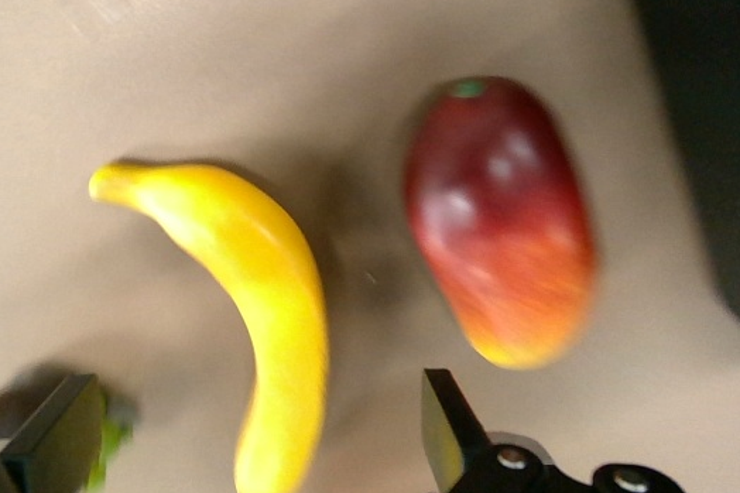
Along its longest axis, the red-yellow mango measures 0.115 m.
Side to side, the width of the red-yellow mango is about 0.058 m.
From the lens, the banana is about 0.223 m away.
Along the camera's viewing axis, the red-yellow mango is 0.181 m out.
